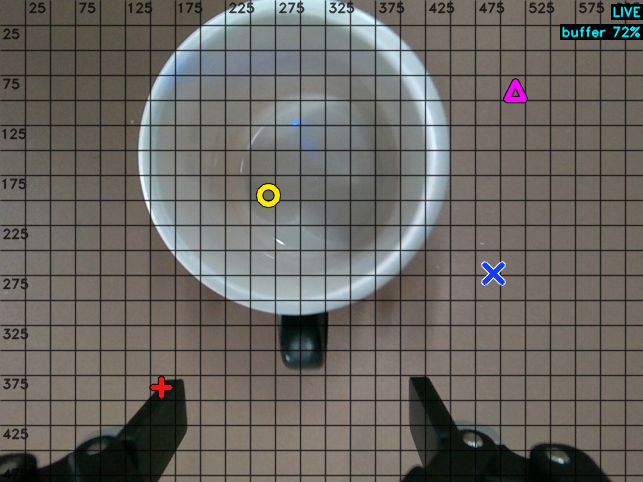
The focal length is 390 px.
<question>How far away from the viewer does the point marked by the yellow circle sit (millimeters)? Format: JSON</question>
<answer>{"answer_mm": 206}</answer>
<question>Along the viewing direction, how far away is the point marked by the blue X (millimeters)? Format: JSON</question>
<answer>{"answer_mm": 204}</answer>
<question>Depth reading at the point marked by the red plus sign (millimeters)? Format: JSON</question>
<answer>{"answer_mm": 140}</answer>
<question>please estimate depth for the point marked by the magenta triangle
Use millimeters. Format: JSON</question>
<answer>{"answer_mm": 195}</answer>
